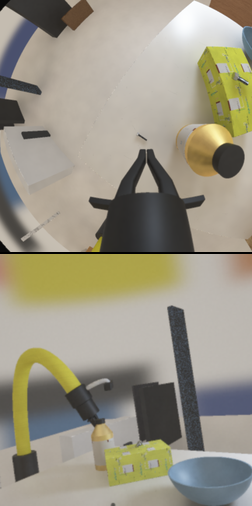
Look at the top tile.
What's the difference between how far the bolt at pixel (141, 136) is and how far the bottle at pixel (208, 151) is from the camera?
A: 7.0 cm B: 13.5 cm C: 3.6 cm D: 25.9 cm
B
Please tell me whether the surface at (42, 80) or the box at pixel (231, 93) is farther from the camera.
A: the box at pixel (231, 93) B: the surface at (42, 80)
B
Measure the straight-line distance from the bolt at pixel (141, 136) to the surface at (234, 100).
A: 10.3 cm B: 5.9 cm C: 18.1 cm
C
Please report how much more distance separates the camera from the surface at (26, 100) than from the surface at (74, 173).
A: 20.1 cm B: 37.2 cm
B
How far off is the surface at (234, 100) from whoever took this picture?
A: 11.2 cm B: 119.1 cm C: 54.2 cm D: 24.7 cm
A
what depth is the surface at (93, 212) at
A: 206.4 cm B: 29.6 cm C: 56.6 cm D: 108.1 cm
D
